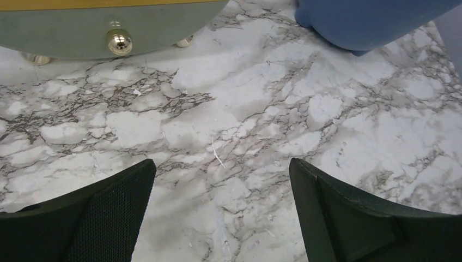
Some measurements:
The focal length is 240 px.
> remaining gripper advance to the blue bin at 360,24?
23.7 centimeters in the pointing direction.
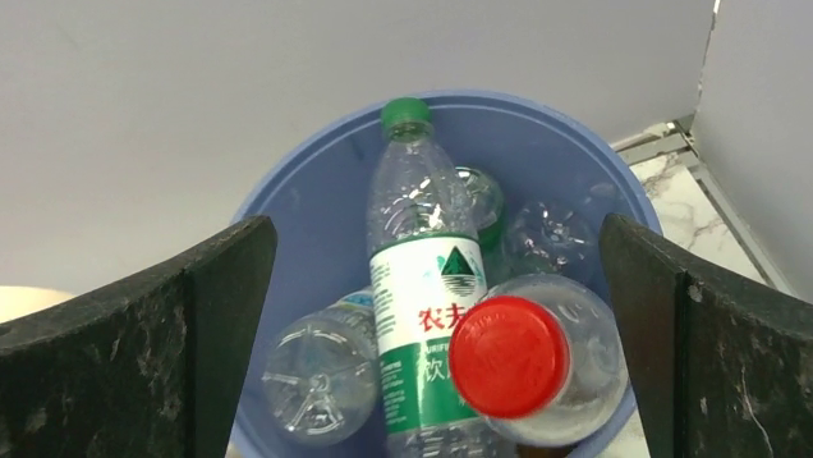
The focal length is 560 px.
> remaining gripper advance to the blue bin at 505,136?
16.0 centimeters in the pointing direction.
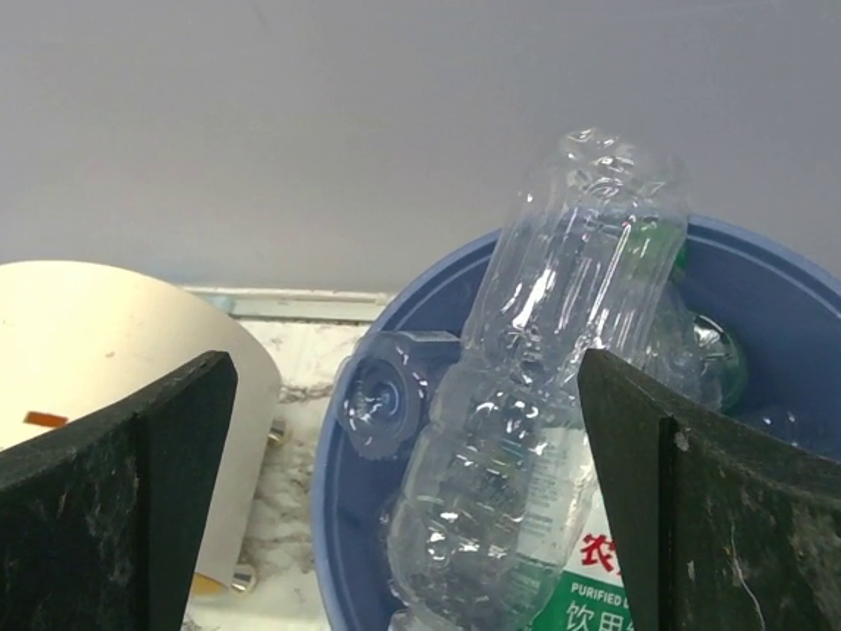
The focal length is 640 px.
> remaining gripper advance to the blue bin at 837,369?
5.6 centimeters in the pointing direction.
